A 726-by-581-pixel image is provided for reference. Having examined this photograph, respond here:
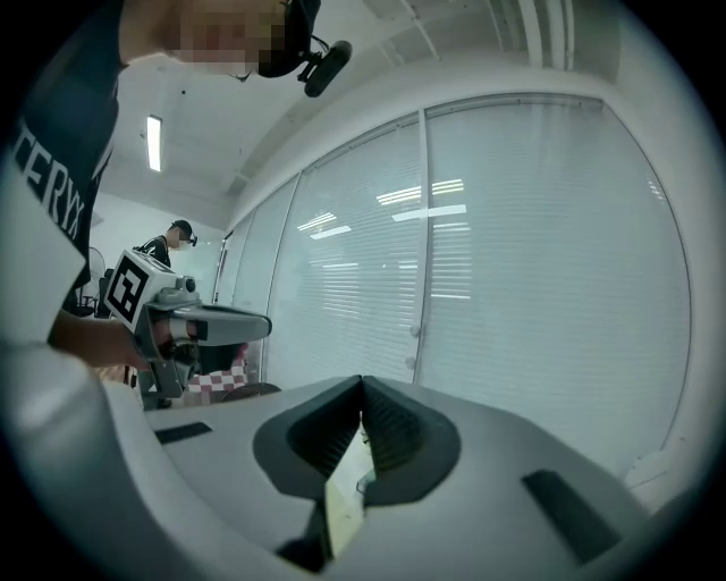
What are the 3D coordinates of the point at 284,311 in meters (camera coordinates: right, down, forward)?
(-0.502, 0.138, 1.019)

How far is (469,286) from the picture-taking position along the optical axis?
1.631ft

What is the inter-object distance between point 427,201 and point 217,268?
361.5 centimetres

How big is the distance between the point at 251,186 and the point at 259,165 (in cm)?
38.7

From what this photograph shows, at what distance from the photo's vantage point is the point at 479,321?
461mm

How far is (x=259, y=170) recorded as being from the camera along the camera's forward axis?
7.383 ft

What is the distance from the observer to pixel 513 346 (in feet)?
1.277

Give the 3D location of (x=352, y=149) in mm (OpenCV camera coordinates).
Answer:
(-80, -966, 983)

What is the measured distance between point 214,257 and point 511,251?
12.985ft

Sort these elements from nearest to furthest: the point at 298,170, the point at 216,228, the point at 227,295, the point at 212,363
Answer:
the point at 212,363 < the point at 298,170 < the point at 227,295 < the point at 216,228

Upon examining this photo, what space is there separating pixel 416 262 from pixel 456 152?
0.549m

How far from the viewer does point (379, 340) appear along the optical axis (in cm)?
63.0

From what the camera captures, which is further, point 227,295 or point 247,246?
point 227,295

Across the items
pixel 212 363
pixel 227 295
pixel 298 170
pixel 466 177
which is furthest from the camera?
pixel 227 295

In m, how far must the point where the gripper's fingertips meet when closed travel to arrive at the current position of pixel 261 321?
0.132

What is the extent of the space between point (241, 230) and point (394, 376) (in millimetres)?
2640

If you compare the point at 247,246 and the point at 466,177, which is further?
the point at 247,246

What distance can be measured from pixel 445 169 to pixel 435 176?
54mm

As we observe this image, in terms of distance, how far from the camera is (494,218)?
0.474 meters

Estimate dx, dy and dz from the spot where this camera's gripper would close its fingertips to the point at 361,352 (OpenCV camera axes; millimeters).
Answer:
(-3, 199, 557)

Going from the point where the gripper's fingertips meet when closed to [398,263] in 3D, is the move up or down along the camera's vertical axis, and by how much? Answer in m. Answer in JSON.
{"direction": "up", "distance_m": 0.152}

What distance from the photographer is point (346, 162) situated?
974 mm

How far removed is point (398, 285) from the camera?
0.629 metres

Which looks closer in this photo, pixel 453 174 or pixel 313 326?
pixel 453 174

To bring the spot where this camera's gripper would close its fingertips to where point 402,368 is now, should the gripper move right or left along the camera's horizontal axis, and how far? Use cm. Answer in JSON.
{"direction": "right", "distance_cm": 14.1}

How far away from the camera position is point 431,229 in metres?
0.598

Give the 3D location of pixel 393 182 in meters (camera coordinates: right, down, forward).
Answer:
(0.140, -0.514, 0.734)
